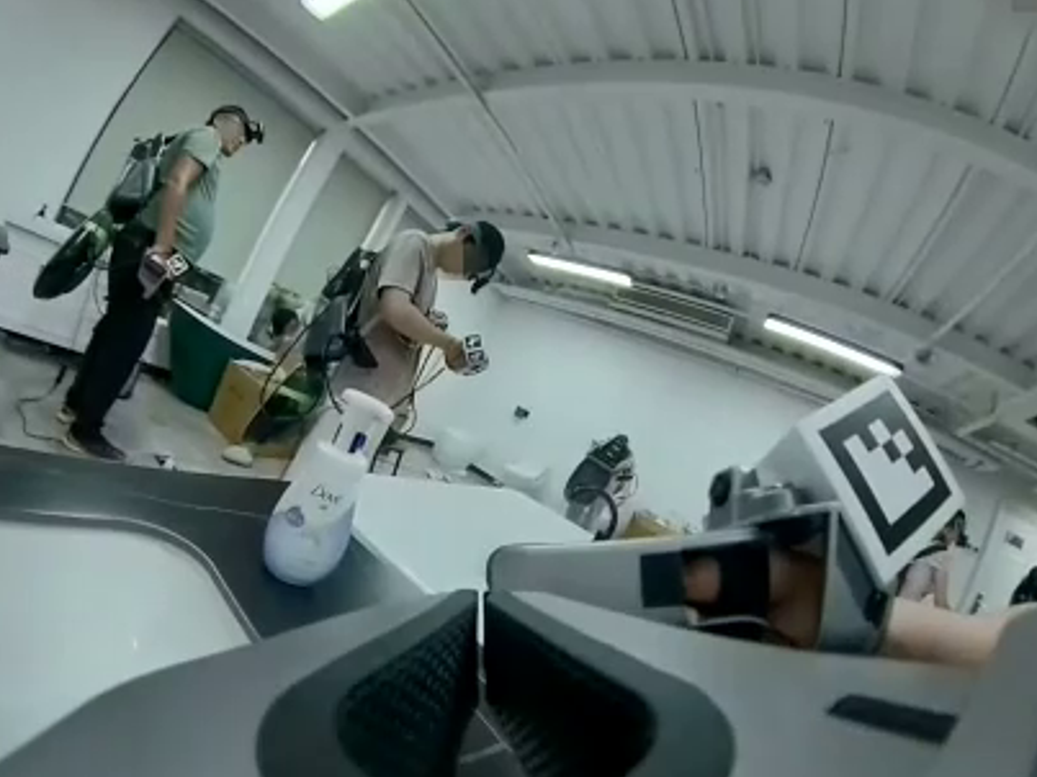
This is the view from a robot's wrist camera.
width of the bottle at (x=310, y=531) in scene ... 5.5 centimeters
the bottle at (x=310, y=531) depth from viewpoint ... 28.2 centimeters
